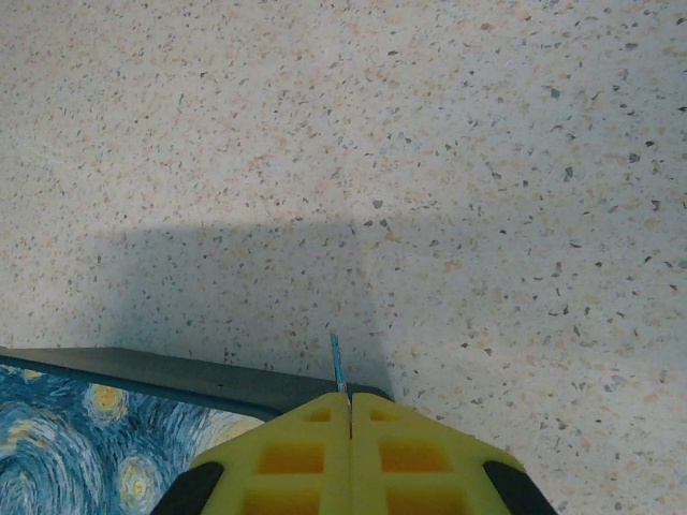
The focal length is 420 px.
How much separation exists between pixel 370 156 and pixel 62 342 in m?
0.207

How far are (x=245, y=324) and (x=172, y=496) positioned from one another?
139mm

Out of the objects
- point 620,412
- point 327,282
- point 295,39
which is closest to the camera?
point 620,412

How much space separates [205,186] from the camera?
0.217 meters

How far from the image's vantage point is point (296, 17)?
212 millimetres

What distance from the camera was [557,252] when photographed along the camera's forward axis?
14.6 cm

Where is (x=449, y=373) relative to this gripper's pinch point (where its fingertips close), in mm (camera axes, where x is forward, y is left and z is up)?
(61, -37, -7)

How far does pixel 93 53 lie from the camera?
0.910 feet

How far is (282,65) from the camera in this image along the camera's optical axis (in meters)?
0.210

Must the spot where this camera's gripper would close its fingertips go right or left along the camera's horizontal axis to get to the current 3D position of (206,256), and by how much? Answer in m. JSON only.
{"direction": "left", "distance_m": 0.070}

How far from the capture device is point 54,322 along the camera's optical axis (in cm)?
24.8

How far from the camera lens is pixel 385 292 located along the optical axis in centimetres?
16.9

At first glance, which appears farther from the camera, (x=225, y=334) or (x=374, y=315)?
(x=225, y=334)

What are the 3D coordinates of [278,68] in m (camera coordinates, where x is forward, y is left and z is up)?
(0.211, 0.034, 0.098)

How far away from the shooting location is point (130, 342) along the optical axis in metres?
0.220

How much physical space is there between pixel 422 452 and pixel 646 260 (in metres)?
0.111

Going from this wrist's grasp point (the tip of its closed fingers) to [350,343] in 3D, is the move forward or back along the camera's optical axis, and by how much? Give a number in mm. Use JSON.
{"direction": "forward", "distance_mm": 78}

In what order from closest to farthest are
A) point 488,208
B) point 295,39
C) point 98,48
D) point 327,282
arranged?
point 488,208, point 327,282, point 295,39, point 98,48

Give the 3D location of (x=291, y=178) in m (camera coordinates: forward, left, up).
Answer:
(0.196, 0.025, 0.039)

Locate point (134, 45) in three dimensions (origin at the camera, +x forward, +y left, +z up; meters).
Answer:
(0.261, 0.132, 0.136)

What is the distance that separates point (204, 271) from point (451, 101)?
0.138 metres

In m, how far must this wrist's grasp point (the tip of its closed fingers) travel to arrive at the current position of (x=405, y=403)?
0.072

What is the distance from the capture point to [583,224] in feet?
0.475

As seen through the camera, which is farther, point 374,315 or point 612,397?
point 374,315

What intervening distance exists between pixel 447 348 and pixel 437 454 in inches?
3.51

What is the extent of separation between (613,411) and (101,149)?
29.1 cm

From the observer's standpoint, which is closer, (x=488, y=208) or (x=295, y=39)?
(x=488, y=208)
